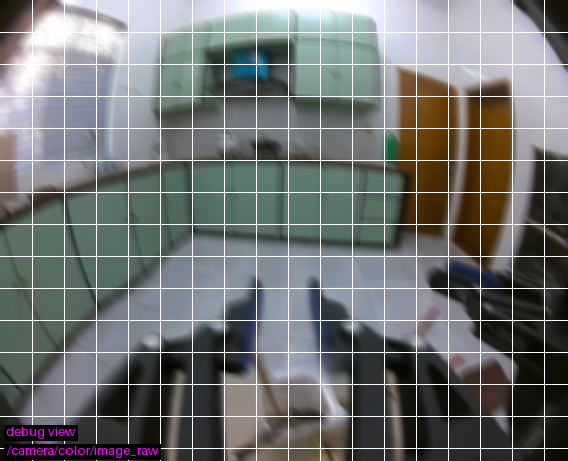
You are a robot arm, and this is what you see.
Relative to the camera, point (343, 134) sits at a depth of 2.15 metres.
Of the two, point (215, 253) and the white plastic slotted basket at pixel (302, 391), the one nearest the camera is the white plastic slotted basket at pixel (302, 391).
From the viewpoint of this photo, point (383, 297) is 1.30 metres away.
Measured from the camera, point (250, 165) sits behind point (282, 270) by 0.25 metres.
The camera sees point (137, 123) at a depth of 1.65 metres.
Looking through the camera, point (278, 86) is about 1.68 metres away.
